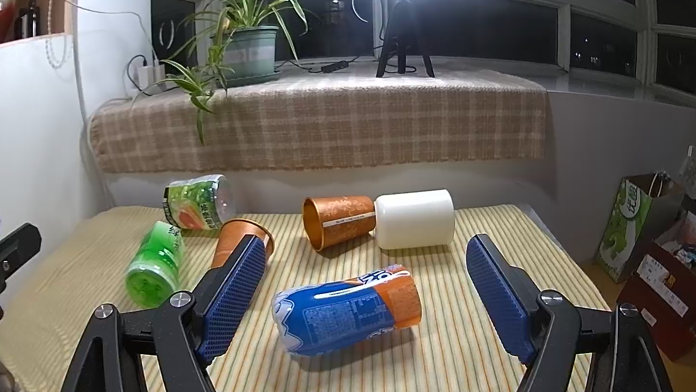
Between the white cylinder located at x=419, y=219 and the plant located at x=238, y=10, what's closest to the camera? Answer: white cylinder
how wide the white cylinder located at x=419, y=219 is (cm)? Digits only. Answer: 9.5
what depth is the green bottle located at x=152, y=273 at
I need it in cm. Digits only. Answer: 23.1
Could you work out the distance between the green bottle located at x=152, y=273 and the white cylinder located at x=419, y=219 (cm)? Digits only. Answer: 30.9
